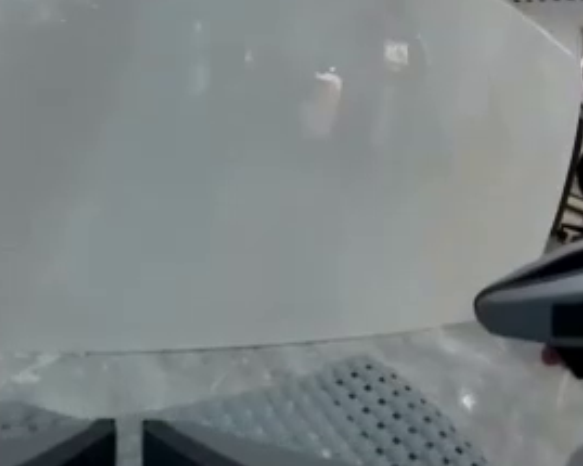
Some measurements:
> How far does pixel (89,96) lie from the point of view of this shot? No need to be exact. Spell it out.
Twenty-seven centimetres
> What is the depth value of pixel (293,89)? No need to be exact. Spell it out.
Thirty-seven centimetres
> I'm trying to figure out if pixel (269,254) or pixel (293,18) is closer to the camera. Which?
Pixel (293,18)
> Give me the depth of pixel (16,371). No need to be exact. Spell it out.
Twenty-eight centimetres
> What's the depth to pixel (74,33)? No need to be exact. Spell it out.
Twenty-four centimetres
> What's the distance from my viewpoint to pixel (371,441)? No need to be exact. Spell it out.
Thirty-seven centimetres
